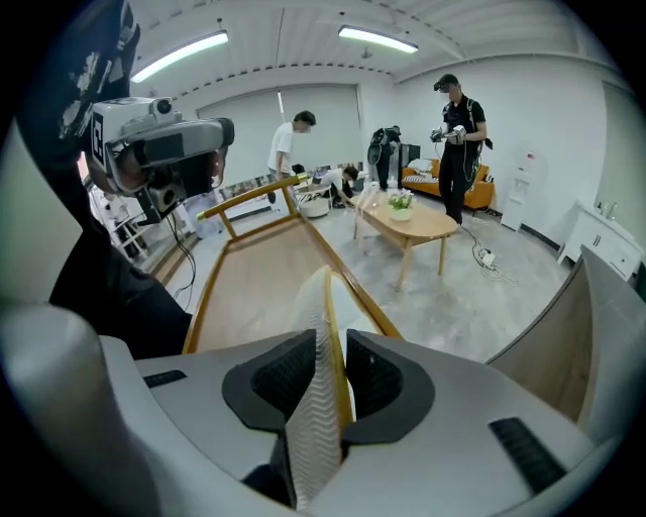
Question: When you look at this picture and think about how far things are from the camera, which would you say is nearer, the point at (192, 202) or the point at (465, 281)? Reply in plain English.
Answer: The point at (465, 281) is nearer the lens.

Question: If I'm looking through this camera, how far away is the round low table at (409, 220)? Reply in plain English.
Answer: Somewhere near 88.0 cm.

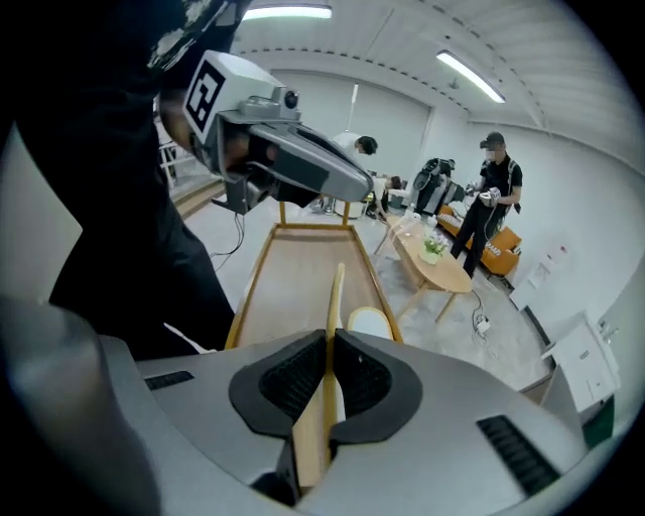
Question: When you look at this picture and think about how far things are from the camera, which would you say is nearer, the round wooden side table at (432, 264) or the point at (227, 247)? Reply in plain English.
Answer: The round wooden side table at (432, 264) is nearer the lens.

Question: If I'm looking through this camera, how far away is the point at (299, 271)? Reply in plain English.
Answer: Somewhere near 37.5 cm.

